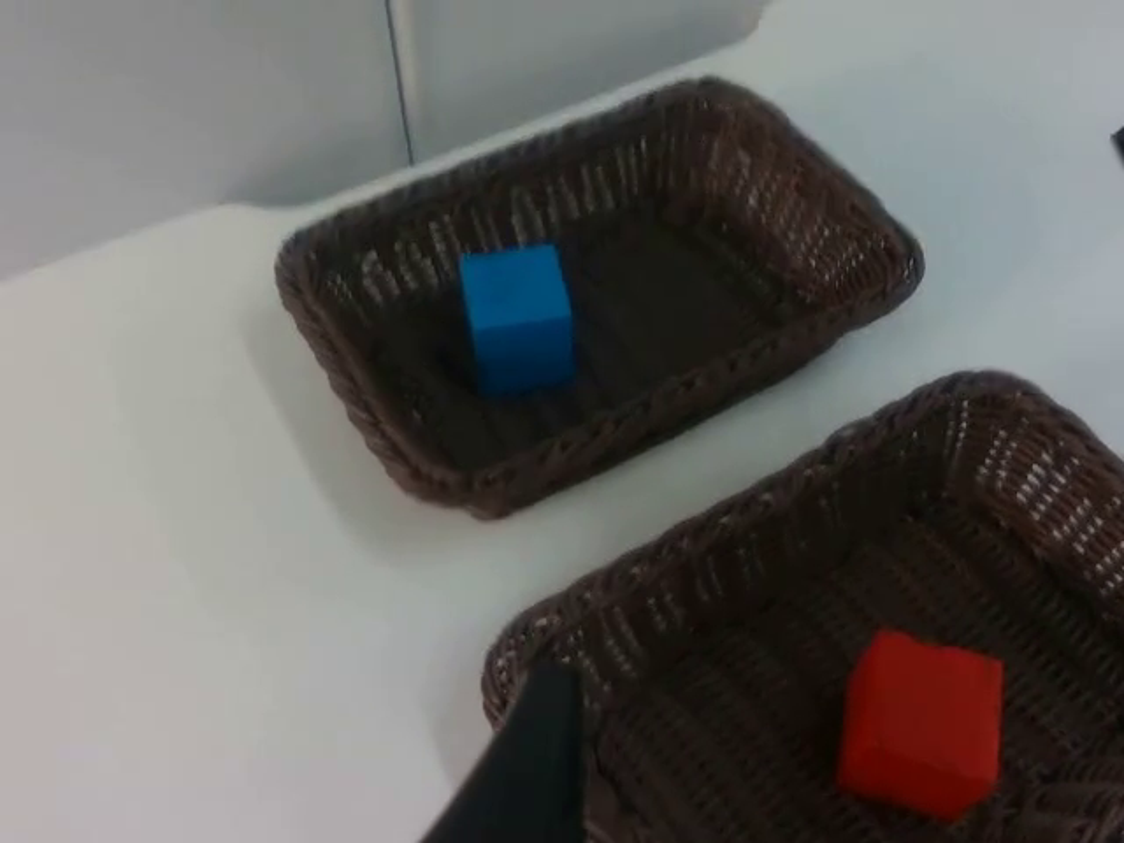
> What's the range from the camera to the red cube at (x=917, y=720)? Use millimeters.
409 mm.
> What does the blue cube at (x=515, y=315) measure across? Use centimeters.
5 cm.
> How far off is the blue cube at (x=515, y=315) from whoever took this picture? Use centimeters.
52 cm.
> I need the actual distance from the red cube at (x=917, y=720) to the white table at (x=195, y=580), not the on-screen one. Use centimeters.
33 cm.
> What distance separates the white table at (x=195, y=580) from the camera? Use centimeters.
51 cm.
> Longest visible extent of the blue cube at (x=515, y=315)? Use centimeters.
7 cm.
